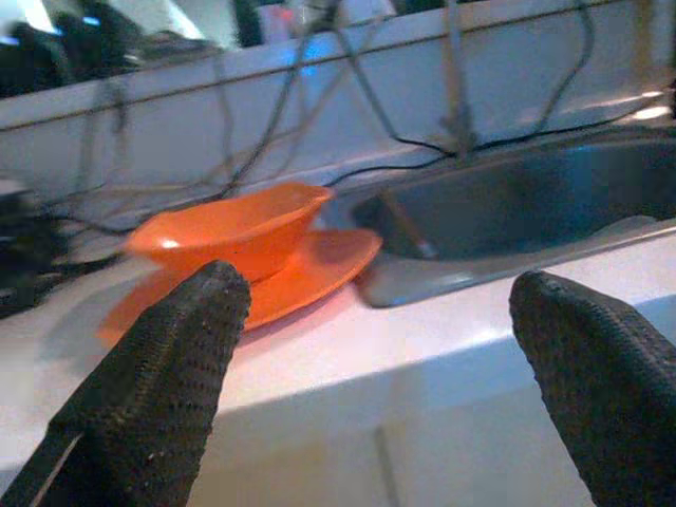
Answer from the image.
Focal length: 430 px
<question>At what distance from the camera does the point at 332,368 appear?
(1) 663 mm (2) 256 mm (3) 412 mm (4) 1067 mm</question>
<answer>2</answer>
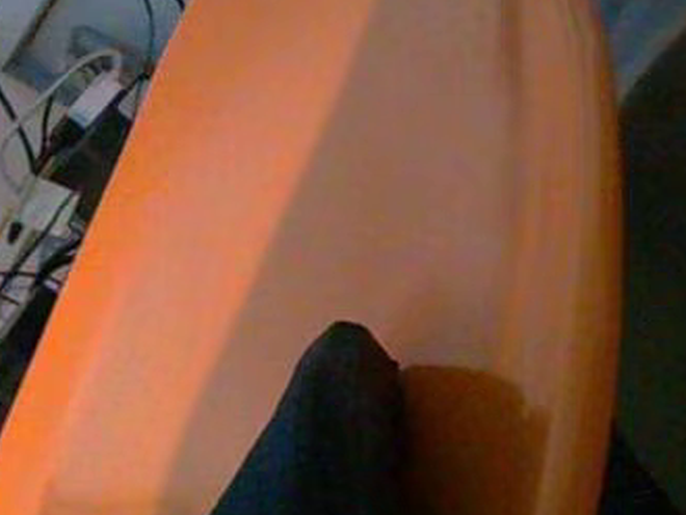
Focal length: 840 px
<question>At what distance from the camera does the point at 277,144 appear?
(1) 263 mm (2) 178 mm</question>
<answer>2</answer>
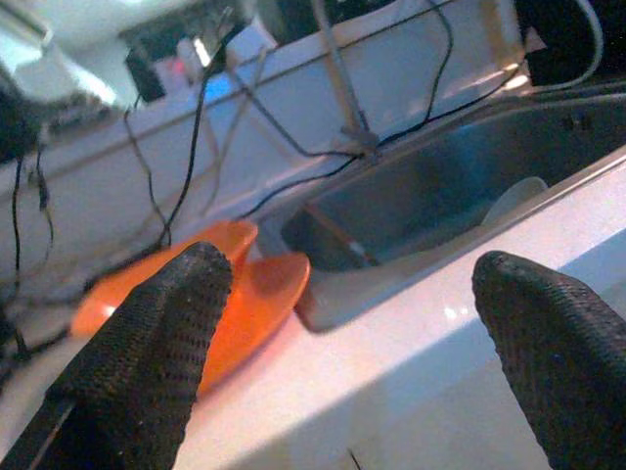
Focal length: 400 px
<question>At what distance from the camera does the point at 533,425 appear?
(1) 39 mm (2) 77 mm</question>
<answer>2</answer>
